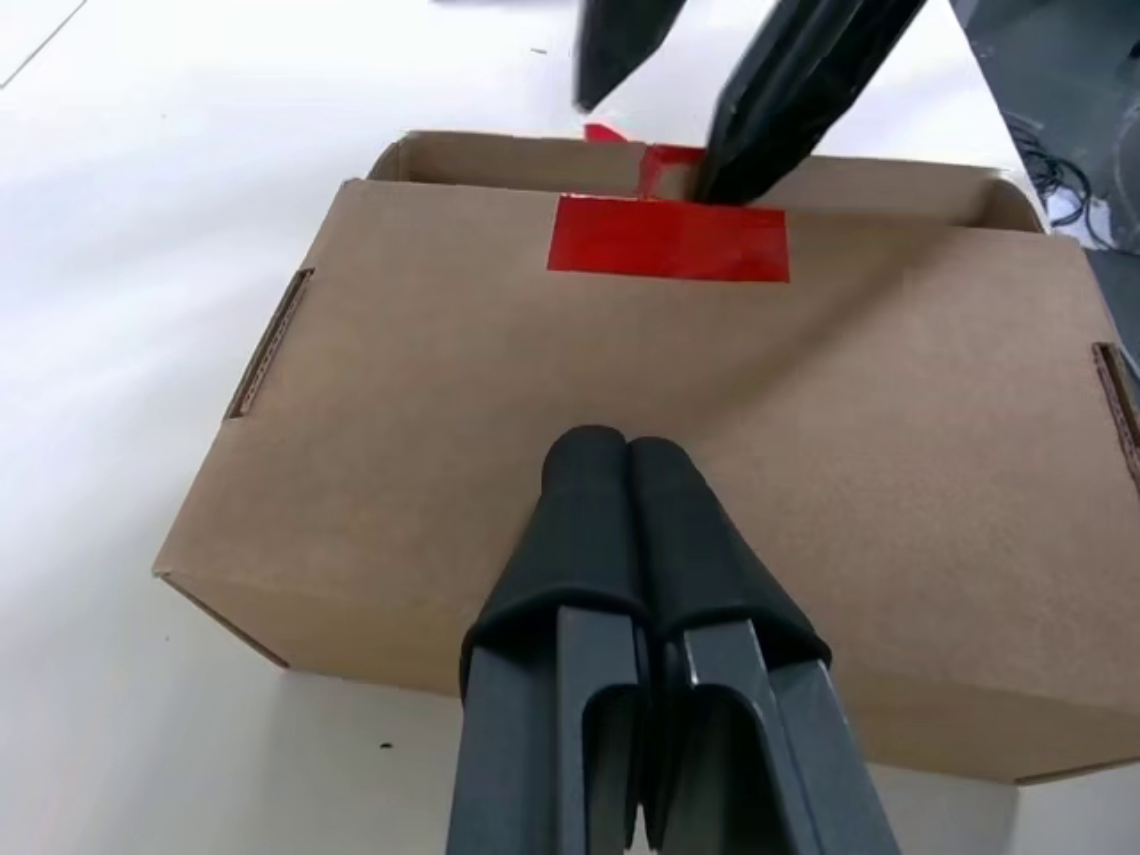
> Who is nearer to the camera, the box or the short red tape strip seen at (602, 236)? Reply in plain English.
The box is closest.
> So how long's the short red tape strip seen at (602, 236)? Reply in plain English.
Probably 4.5 cm.
